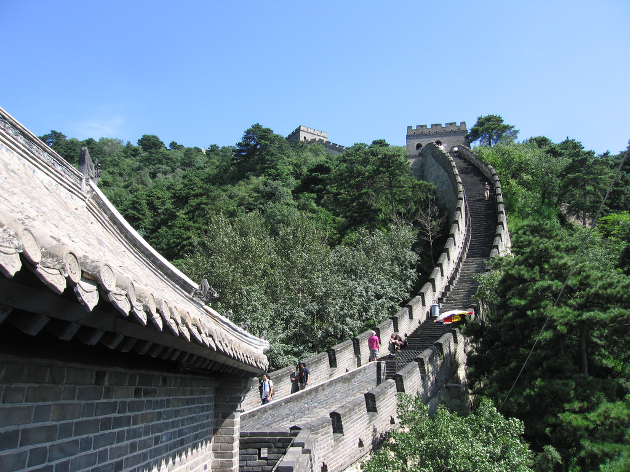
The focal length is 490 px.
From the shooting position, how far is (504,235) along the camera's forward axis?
26672mm

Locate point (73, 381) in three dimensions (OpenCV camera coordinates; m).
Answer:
(-1.43, 0.86, 2.88)

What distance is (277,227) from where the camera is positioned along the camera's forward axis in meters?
30.4

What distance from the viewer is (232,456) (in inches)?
235

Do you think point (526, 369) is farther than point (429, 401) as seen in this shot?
No

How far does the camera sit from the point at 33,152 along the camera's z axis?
4.43m

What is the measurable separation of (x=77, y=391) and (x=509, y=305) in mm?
12336

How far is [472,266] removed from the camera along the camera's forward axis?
2414cm

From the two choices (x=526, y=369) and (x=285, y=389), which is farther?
(x=285, y=389)

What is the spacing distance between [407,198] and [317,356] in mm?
17818

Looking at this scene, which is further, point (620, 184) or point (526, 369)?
point (620, 184)

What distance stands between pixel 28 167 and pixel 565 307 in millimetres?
11390

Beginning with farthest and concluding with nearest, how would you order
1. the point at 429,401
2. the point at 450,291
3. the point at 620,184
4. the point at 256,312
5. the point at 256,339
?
the point at 620,184
the point at 450,291
the point at 256,312
the point at 429,401
the point at 256,339

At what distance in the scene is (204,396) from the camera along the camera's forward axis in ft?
18.0

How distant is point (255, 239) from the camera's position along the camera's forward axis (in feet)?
75.4

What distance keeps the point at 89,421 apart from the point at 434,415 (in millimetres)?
10319

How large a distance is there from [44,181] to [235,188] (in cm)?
3867

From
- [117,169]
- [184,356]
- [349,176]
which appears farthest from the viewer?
[117,169]

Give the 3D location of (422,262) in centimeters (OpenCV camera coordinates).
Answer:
(633, 157, 2855)

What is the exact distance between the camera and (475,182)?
116 ft

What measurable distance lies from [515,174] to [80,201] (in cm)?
3842

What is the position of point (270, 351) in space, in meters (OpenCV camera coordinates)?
(-1.56, 4.02, 17.00)

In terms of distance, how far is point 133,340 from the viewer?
2.80 metres
